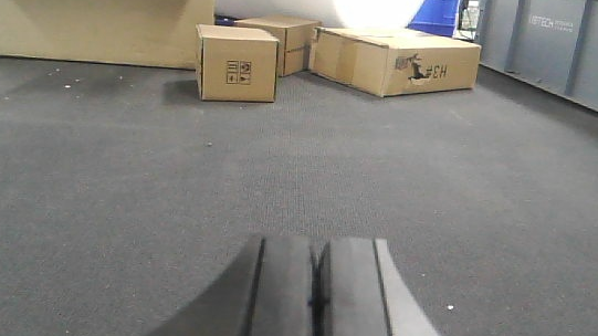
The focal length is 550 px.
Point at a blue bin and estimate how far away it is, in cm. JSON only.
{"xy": [437, 16], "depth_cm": 156.8}
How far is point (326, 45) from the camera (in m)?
1.013
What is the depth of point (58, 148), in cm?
58.0
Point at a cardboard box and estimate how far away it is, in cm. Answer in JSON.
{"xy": [383, 63], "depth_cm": 91.1}
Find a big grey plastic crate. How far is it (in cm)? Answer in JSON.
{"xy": [587, 38], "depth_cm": 93.9}
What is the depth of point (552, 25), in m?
1.033
